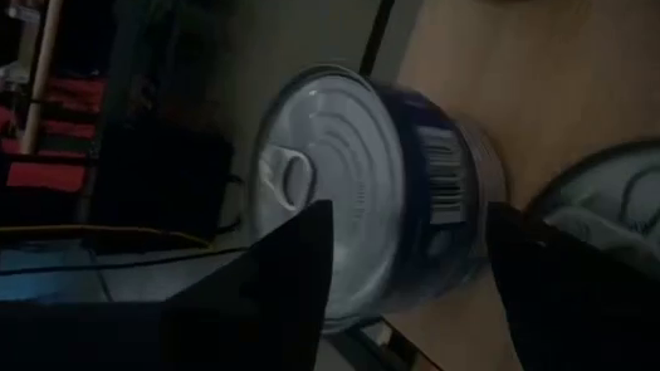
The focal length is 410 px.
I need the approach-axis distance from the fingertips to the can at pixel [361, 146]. 1.5 cm.
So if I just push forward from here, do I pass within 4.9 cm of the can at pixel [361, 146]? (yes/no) Yes.
